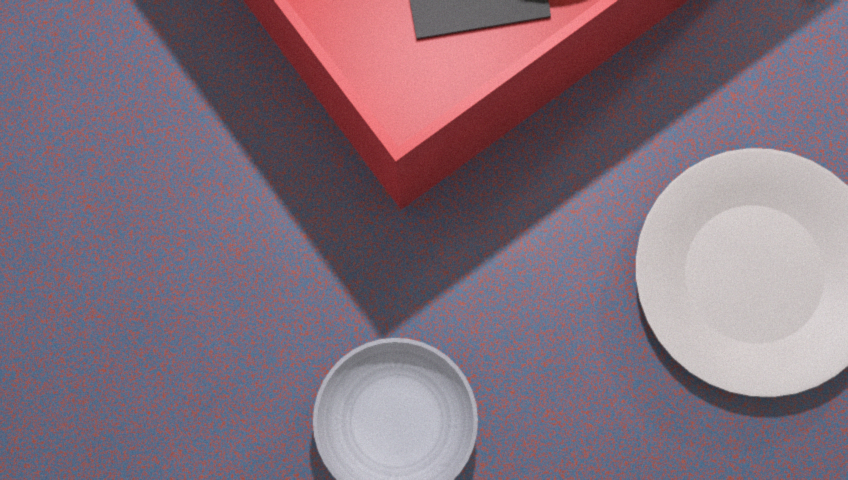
The plate at (750, 272) is how far from the camera? Answer in inches. Digits only.
37.9

How far off is the spot at pixel (746, 395) from whoever took this picture? Answer in inches. Digits only.
37.5

depth from camera for the spot at pixel (646, 101)
Answer in inches. Digits only.
38.9

